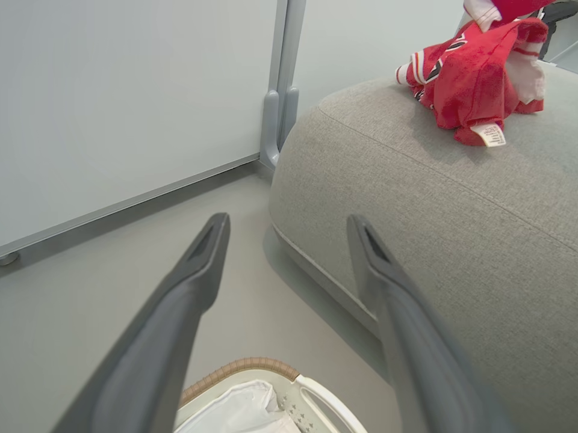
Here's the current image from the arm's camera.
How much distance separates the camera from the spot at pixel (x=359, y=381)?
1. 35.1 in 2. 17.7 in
2
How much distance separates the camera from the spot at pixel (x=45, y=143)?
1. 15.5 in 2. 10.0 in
1
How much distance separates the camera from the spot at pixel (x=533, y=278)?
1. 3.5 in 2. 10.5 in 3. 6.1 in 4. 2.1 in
2
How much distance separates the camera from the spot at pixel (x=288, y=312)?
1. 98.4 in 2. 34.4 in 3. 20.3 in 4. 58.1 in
3
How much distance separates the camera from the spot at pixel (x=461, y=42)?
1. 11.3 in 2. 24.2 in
1
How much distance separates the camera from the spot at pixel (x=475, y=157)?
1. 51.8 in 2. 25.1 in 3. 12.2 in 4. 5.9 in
3
